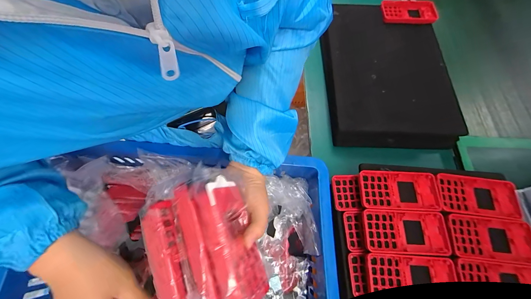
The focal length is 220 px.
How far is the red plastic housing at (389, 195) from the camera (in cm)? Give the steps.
Edges: (359, 188), (437, 192)
Real size ≈ 13.0 cm
Apparent size = √((437 − 359)² + (192 − 188)²) = 78 px
Distance = focal length × real size ÷ apparent size = 220 × 13.0 ÷ 78 = 36.7 cm
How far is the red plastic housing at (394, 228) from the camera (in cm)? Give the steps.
Edges: (363, 230), (447, 234)
Real size ≈ 13.3 cm
Apparent size = √((447 − 363)² + (234 − 230)²) = 84 px
Distance = focal length × real size ÷ apparent size = 220 × 13.3 ÷ 84 = 34.8 cm
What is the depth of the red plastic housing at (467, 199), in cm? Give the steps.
Edges: (438, 191), (518, 201)
Real size ≈ 13.1 cm
Apparent size = √((518 − 438)² + (201 − 191)²) = 81 px
Distance = focal length × real size ÷ apparent size = 220 × 13.1 ÷ 81 = 35.6 cm
